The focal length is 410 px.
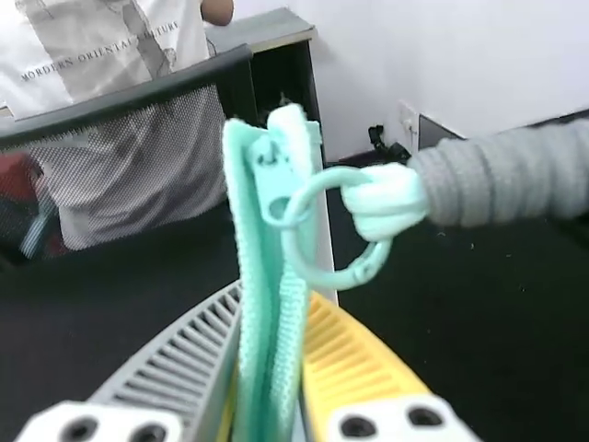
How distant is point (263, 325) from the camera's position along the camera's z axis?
9.8 centimetres

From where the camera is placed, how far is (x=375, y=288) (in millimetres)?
430

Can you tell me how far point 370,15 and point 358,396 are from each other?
152.0 centimetres

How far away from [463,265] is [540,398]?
0.499 feet

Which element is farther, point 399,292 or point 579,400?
point 399,292

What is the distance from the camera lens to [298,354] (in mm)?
97

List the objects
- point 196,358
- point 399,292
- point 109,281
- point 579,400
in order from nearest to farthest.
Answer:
point 196,358 → point 579,400 → point 399,292 → point 109,281

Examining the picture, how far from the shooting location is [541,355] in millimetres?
312

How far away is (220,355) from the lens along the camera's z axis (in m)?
0.093

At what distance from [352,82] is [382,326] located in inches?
54.05

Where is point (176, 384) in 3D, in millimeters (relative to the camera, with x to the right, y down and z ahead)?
(-24, 33, 85)

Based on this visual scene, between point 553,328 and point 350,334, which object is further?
point 553,328

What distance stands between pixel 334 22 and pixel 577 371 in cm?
145.5

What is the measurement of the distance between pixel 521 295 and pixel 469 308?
4.5 cm

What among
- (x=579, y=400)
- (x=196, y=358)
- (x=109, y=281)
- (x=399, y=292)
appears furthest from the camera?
(x=109, y=281)

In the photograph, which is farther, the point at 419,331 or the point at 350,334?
the point at 419,331

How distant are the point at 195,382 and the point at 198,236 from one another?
580mm

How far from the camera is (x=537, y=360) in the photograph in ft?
1.018

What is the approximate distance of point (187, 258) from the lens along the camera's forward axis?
1.971ft

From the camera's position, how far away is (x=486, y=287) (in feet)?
1.261

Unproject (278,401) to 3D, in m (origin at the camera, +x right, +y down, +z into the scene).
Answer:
(-0.004, 0.042, 0.097)

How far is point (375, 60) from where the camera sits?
1488 mm

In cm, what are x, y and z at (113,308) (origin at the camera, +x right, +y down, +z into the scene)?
(-23.8, 11.8, 55.0)
